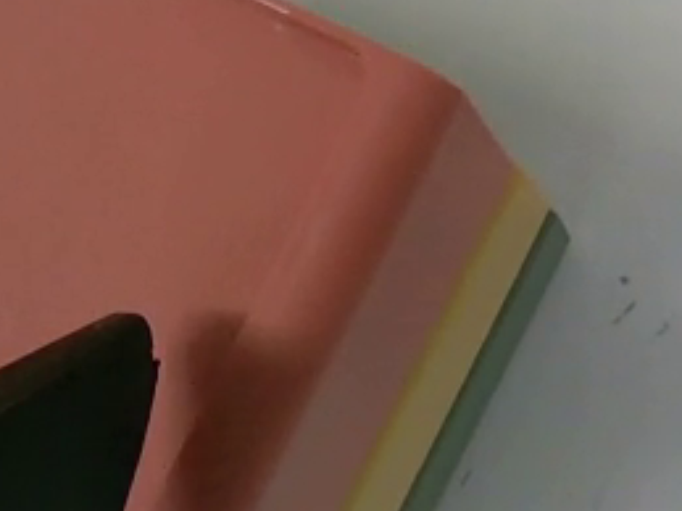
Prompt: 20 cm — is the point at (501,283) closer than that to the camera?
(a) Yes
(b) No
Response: (b)

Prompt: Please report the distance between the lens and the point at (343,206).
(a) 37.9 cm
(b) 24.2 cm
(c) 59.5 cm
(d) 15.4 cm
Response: (d)

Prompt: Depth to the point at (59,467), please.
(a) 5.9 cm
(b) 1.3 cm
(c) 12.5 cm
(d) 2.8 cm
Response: (c)

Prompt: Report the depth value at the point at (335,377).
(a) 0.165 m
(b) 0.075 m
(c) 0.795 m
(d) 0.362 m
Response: (a)

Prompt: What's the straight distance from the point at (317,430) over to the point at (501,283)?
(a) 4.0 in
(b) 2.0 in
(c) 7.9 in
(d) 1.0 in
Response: (a)

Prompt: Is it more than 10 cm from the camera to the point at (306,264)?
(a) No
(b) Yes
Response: (b)

